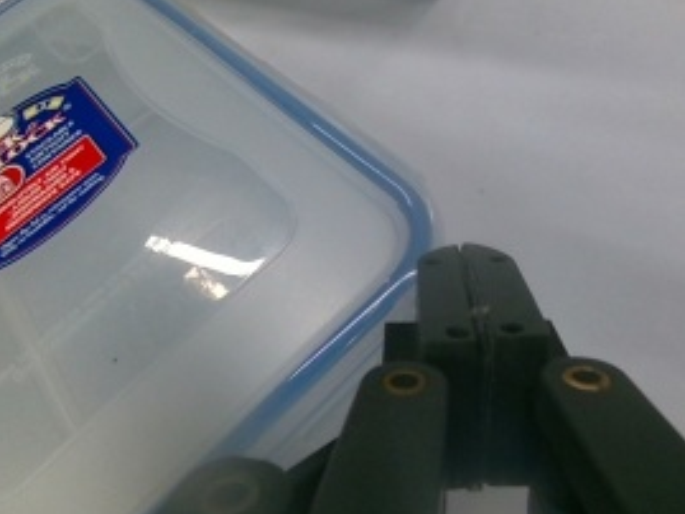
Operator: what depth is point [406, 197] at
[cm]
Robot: 18.7
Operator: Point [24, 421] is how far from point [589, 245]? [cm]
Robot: 19.1
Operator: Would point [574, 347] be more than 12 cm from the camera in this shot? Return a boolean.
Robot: True
